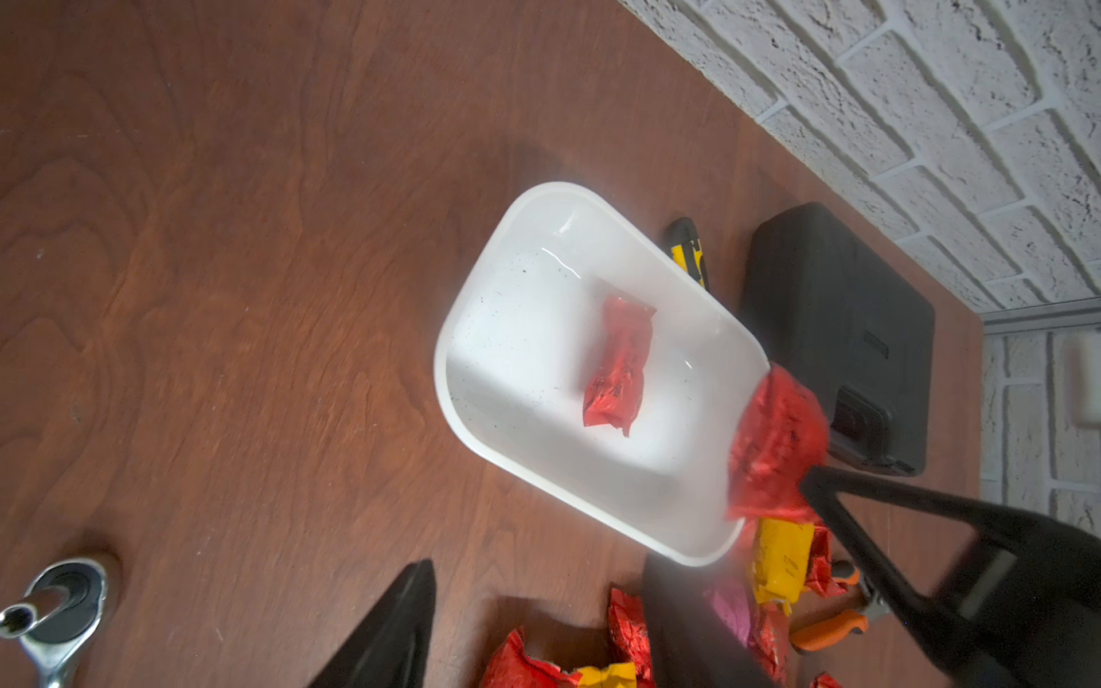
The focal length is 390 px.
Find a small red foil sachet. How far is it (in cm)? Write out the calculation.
Position in the image: (613, 395)
Opposite edges: (608, 423), (632, 302)
Size in pixels = √((632 − 608)² + (423 − 302)²) = 123 px
True size ≈ 9.5 cm
Depth = focal length × true size / size in pixels = 390 × 9.5 / 123 = 30.1 cm
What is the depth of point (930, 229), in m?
0.531
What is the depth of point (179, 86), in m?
0.217
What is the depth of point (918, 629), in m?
0.154
